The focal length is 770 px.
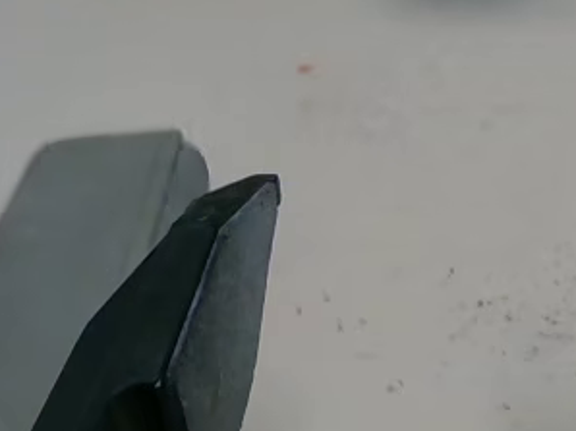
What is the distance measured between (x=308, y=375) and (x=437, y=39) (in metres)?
0.180

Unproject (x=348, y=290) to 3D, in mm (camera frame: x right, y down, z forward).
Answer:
(18, 22, 225)

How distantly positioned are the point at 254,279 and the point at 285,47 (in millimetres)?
245

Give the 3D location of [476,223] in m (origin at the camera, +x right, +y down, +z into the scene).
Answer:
(0.059, 0.003, 0.237)

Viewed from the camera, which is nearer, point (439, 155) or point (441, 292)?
point (441, 292)

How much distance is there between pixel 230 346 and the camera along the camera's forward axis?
0.330 ft

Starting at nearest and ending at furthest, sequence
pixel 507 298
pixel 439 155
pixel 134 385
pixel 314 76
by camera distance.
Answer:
pixel 134 385 → pixel 507 298 → pixel 439 155 → pixel 314 76

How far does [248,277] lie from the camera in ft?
0.355

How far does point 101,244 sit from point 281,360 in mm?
59

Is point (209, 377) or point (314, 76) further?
point (314, 76)

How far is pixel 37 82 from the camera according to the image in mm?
349

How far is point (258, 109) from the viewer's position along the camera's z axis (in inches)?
12.03

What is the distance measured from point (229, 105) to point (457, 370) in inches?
6.15

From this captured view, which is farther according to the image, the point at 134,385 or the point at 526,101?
the point at 526,101

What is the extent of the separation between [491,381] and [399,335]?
0.029 meters

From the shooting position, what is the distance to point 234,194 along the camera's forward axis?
112mm

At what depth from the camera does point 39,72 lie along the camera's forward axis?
355mm

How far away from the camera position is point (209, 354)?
0.306 ft

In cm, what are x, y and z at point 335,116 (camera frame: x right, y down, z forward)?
(1.8, -3.8, 29.4)

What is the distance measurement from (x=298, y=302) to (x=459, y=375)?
0.052 m

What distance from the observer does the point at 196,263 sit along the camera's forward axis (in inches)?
3.75

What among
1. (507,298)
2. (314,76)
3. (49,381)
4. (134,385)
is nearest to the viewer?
(134,385)

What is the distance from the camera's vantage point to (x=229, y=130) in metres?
0.298
